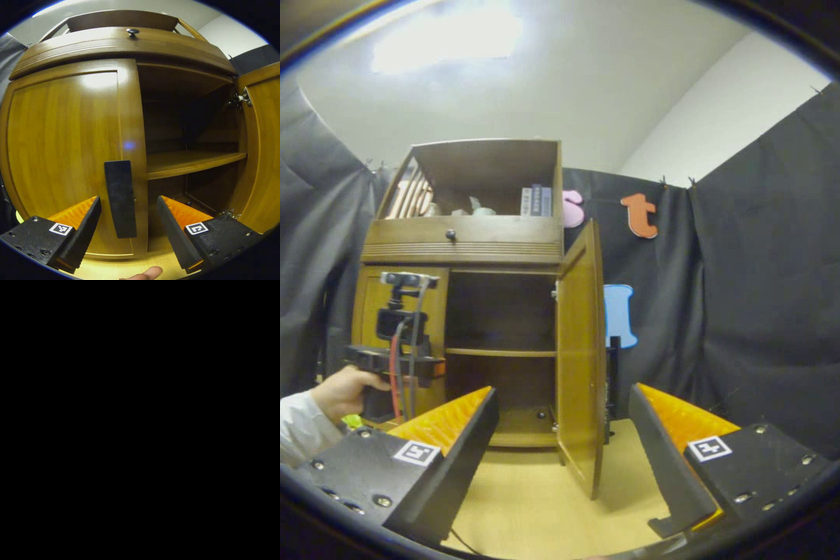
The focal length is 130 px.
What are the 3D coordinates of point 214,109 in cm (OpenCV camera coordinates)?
(22.9, -10.7, 32.1)

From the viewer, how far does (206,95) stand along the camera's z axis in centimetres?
33.1

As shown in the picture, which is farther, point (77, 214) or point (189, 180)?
point (189, 180)

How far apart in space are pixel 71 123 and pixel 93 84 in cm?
6.6

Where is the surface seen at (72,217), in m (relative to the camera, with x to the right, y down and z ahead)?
(-0.060, 0.081, 0.079)

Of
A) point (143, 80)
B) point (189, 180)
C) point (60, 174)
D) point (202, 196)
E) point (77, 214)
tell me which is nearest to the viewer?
point (77, 214)

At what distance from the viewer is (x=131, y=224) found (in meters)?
0.12

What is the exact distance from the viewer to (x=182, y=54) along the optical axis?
0.533 ft

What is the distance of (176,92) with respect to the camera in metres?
0.33

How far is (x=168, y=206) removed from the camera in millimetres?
111

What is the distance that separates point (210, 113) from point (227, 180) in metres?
0.24

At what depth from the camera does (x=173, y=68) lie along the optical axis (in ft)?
0.61

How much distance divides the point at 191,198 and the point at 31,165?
57.4 cm

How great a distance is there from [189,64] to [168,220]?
27.0 cm

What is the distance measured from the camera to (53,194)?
0.13 metres

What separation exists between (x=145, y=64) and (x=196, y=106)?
0.30 meters

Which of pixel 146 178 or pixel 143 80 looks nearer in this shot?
pixel 146 178

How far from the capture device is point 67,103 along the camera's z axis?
0.446ft

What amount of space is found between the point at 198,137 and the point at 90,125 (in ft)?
1.29

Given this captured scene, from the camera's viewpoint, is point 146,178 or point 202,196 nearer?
point 146,178

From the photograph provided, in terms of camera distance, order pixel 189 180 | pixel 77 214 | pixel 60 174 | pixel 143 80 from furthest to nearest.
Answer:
1. pixel 189 180
2. pixel 143 80
3. pixel 60 174
4. pixel 77 214

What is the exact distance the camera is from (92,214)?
97 mm

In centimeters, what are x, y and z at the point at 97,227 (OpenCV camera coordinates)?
(-5.9, 15.0, 13.4)
